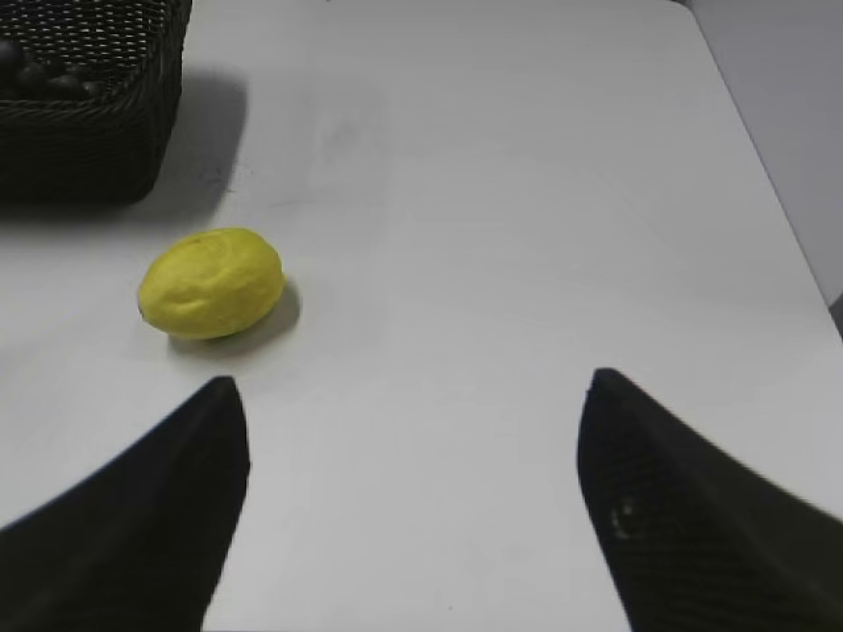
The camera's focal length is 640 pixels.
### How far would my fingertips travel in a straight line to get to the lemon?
around 25.9 centimeters

